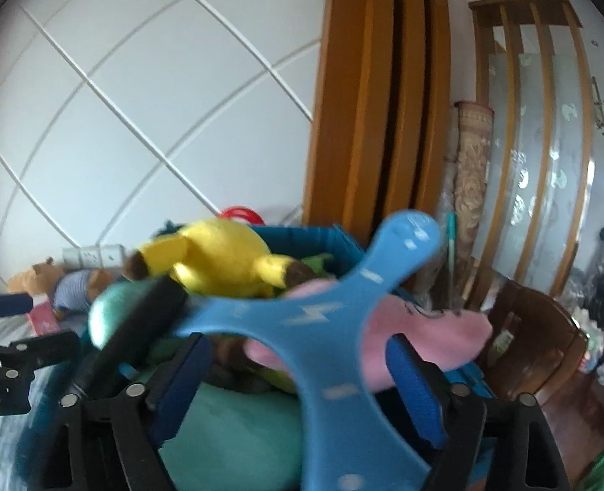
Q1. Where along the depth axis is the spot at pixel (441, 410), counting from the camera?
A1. 6 cm

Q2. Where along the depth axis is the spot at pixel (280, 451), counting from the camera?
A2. 14 cm

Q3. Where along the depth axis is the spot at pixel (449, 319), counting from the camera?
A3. 20 cm

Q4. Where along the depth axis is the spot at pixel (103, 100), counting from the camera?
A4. 52 cm

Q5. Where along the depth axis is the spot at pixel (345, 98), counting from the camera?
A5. 67 cm

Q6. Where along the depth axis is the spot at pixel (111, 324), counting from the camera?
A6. 17 cm

